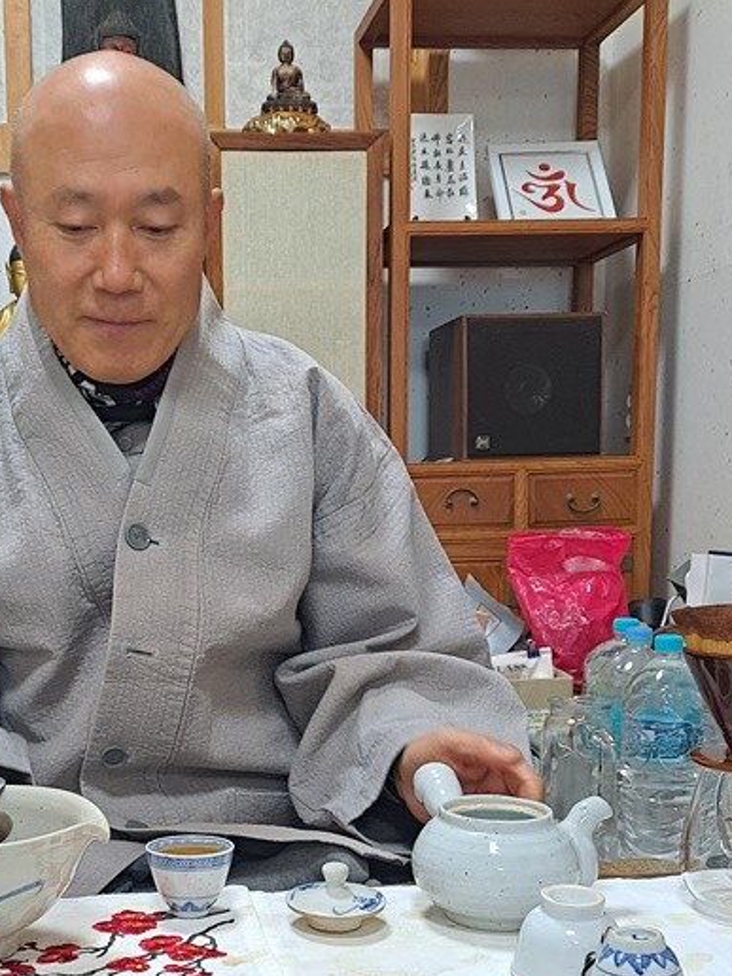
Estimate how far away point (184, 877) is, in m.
0.888
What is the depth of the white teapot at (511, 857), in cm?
91.5
